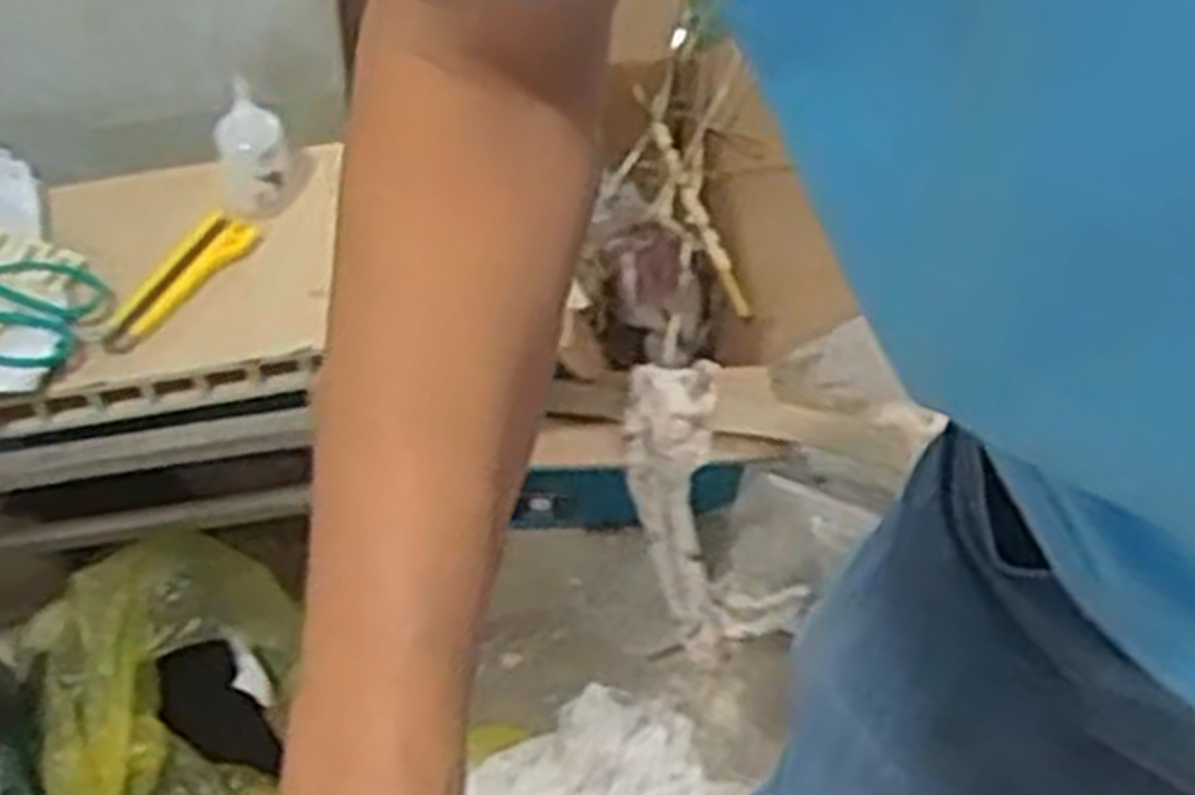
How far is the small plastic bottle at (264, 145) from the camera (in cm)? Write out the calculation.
Endpoints: (246, 85), (262, 226)
True size: about 10.2 cm
Size in the image = sqrt((262 - 246)^2 + (226 - 85)^2) = 142 px
Focal length: about 1450 px
Distance = focal length * true size / size in the image = 1450 * 10.2 / 142 = 104.2 cm
